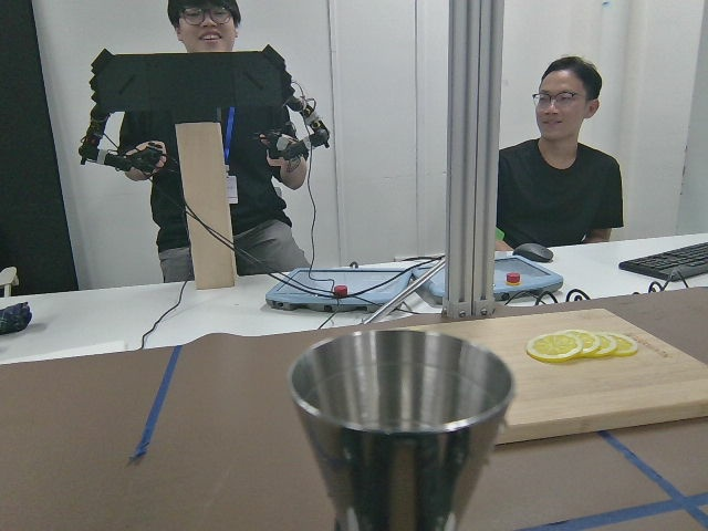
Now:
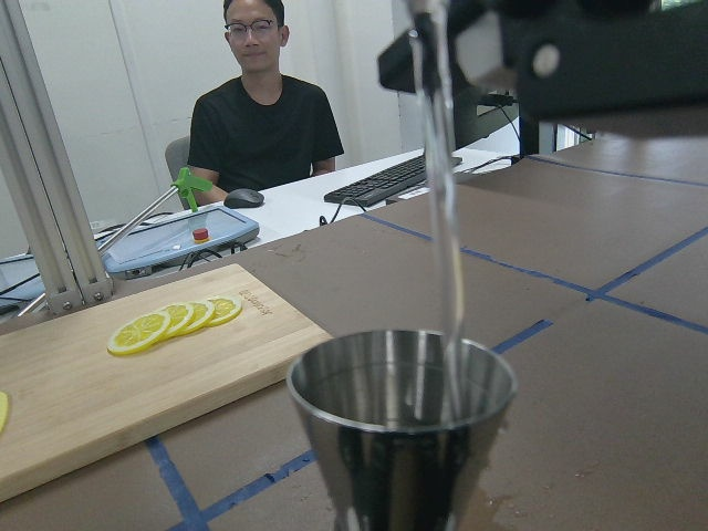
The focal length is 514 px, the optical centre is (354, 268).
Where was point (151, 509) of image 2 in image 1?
[635, 483]
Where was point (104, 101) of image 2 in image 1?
[393, 150]
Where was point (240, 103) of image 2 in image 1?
[533, 163]
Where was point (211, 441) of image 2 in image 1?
[662, 448]
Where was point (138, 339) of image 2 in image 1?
[557, 351]
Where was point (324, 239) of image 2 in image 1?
[677, 304]
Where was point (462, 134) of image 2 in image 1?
out of view
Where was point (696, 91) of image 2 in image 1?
out of view
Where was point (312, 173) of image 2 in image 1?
[585, 239]
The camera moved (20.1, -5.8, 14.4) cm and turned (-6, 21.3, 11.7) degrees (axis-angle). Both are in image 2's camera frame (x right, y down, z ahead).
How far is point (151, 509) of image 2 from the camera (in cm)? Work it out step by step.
Same point in image 1: (635, 483)
Lens distortion: small
Corrected for the turn = (635, 483) rotated by (6, -21.3, -11.7) degrees = (443, 366)
Disparity in x = 443 - 151 = 292 px
Pixels from centre = 443 - 354 = 89 px
Depth = (focal length * move right - pixels from centre * move ahead) / disparity = (514 * 20.1 - 89 * 14.4) / 292 = (10331.4 - 1281.6) / 292 = 9049.8 / 292 = 31.0 cm
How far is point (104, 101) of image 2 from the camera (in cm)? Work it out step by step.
Same point in image 1: (393, 150)
Lens distortion: small
Corrected for the turn = (393, 150) rotated by (6, -21.3, -11.7) degrees = (163, 98)
Disparity in x = 163 - 104 = 59 px
Pixels from centre = 163 - 354 = -191 px
Depth = (focal length * move right - pixels from centre * move ahead) / disparity = (514 * 20.1 - (-191) * 14.4) / 59 = (10331.4 - (-2750.4)) / 59 = 13081.8 / 59 = 221.7 cm
